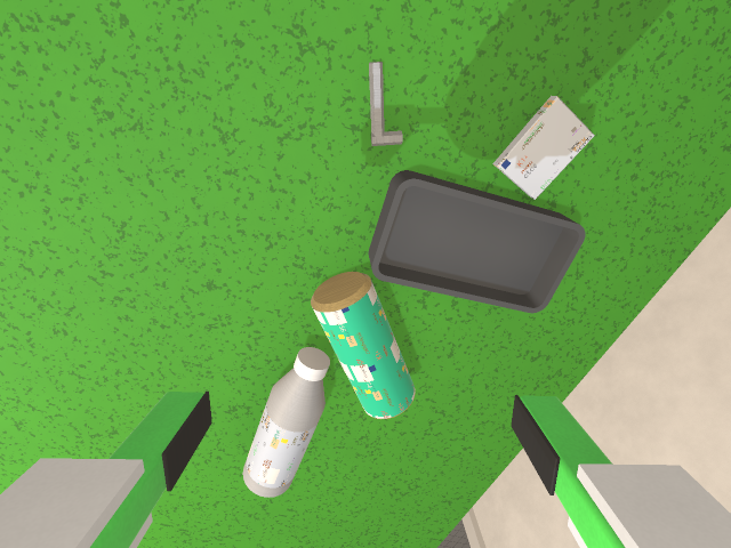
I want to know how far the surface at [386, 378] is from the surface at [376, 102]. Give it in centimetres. 21.8
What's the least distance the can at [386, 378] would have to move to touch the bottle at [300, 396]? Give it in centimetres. 0.9
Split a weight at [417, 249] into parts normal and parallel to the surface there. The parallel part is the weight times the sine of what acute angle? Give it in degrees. 0
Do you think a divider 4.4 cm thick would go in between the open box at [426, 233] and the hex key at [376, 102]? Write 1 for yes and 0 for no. 0
